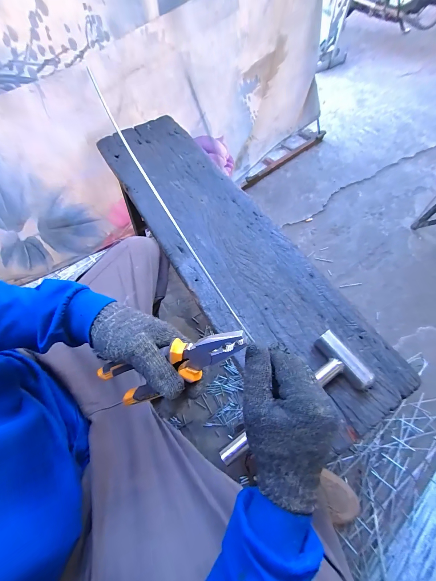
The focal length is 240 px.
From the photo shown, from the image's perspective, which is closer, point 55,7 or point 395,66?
point 55,7

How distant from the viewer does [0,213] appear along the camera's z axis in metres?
0.651

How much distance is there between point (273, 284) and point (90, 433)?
0.388m

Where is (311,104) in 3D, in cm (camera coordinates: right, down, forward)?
(46.3, -91.5, 119.6)

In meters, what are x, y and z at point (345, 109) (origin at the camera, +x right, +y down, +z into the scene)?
(0.748, -1.063, 1.422)

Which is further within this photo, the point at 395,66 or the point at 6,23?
the point at 395,66

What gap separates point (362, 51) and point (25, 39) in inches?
87.04

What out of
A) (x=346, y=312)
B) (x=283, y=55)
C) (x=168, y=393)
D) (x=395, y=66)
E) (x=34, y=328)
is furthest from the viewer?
(x=395, y=66)

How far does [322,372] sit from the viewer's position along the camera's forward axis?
0.385m

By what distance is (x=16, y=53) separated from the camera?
58.0cm

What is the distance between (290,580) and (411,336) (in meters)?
0.869

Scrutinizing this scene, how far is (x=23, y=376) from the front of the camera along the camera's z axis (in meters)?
0.350

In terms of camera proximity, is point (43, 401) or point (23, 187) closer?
point (43, 401)

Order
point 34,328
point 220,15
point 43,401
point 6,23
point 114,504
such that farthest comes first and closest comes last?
point 220,15, point 6,23, point 43,401, point 114,504, point 34,328

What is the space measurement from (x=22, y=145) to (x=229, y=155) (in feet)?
2.422

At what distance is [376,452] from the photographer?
26.52 inches

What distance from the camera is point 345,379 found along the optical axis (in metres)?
0.398

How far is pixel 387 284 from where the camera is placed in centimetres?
90.5

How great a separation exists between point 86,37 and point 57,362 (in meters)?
0.841

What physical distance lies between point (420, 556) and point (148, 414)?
77.6cm

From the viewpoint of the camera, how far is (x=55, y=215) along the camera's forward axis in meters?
0.744

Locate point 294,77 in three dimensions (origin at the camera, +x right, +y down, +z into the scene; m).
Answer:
(0.348, -0.966, 1.098)

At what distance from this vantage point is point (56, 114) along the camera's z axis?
0.680 metres
